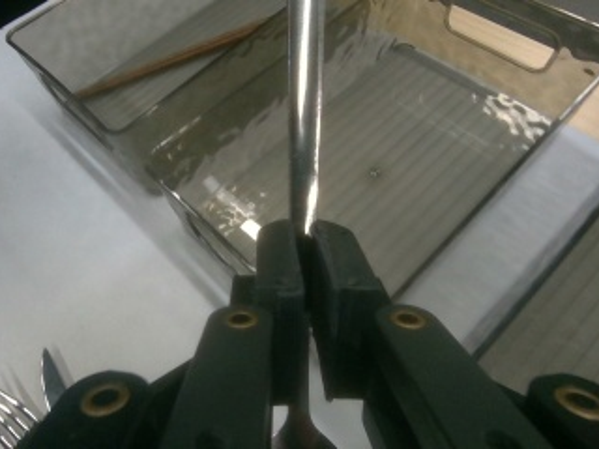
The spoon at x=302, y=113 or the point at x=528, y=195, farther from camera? the point at x=528, y=195
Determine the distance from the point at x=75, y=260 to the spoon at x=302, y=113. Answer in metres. 0.260 metres
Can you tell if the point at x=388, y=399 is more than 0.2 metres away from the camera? nope
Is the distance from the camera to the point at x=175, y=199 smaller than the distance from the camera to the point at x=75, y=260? yep
